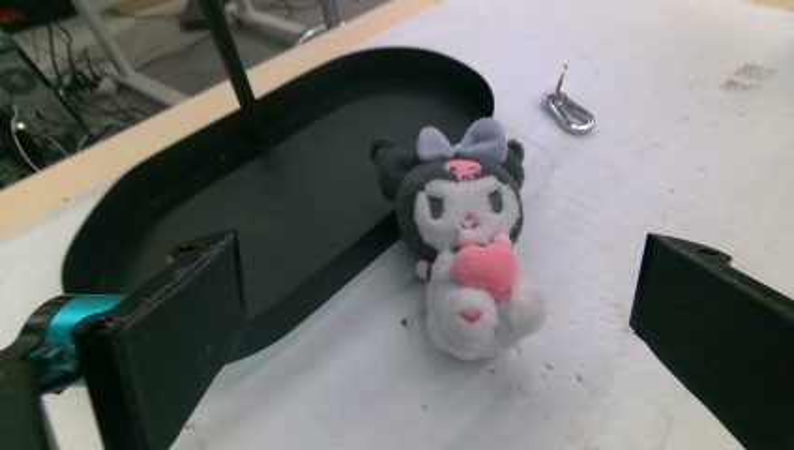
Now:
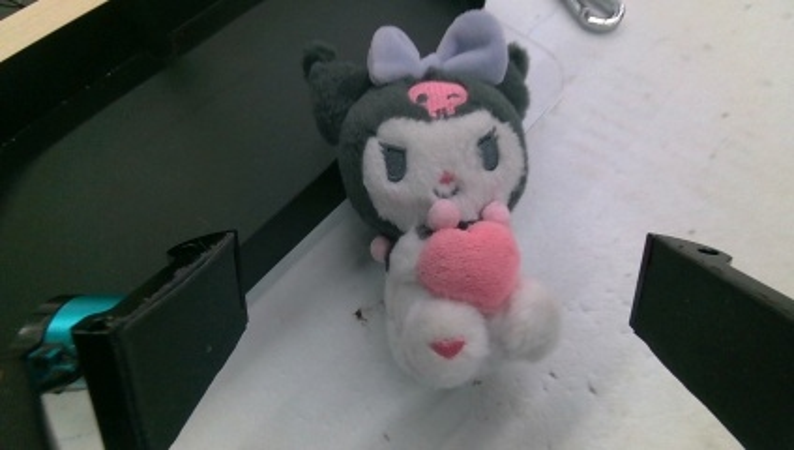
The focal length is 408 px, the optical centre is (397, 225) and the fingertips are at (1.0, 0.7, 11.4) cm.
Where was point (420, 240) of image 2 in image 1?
[452, 254]
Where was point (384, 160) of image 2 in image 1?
[429, 205]
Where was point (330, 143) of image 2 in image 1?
[389, 199]
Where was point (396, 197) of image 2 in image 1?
[436, 228]
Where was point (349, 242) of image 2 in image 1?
[397, 273]
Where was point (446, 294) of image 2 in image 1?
[470, 284]
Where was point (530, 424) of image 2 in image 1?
[533, 401]
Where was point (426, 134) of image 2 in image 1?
[455, 189]
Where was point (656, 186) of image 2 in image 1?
[623, 238]
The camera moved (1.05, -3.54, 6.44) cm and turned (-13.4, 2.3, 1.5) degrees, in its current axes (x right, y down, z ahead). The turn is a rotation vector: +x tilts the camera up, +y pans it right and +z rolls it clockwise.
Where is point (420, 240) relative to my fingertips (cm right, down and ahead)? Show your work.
Match in image 1: (452, 254)
Lens distortion: small
With the camera's turn undone = (452, 254) rotated by (13.4, -2.3, -1.5) degrees = (435, 157)
Parallax in y = 157 - 240 = -83 px
Pixels from centre = 157 - 225 = -68 px
Depth = (focal length * move down - pixels from centre * move ahead) / parallax = (408 * (-3.54) - (-68) * 6.44) / (-83) = (-1444.32 - (-437.92)) / (-83) = -1006.4 / (-83) = 12.1 cm
Right of the camera = (x - centre x) * depth / focal length = (420 - 397) * 12.1 / 408 = 0.7 cm
Down from the camera = (y - centre y) * depth / focal length = (240 - 225) * 12.1 / 408 = 0.4 cm
From the fingertips = (right, down, depth) - fingertips = (0.7, 0.4, 12.1) - (1.0, 0.7, 11.4) = (-0.3, -0.3, 0.7) cm
Is that point where the fingertips would close? maybe
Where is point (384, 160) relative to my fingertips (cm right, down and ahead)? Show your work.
Match in image 1: (429, 205)
Lens distortion: small
With the camera's turn undone = (429, 205) rotated by (13.4, -2.3, -1.5) degrees = (412, 106)
Parallax in y = 106 - 160 = -54 px
Pixels from centre = 106 - 225 = -119 px
Depth = (focal length * move down - pixels from centre * move ahead) / parallax = (408 * (-3.54) - (-119) * 6.44) / (-54) = (-1444.32 - (-766.36)) / (-54) = -677.96 / (-54) = 12.6 cm
Right of the camera = (x - centre x) * depth / focal length = (384 - 397) * 12.6 / 408 = -0.4 cm
Down from the camera = (y - centre y) * depth / focal length = (160 - 225) * 12.6 / 408 = -2.0 cm
From the fingertips = (right, down, depth) - fingertips = (-0.4, -2.0, 12.6) - (1.0, 0.7, 11.4) = (-1.4, -2.7, 1.2) cm
Is that point where the fingertips would close? no
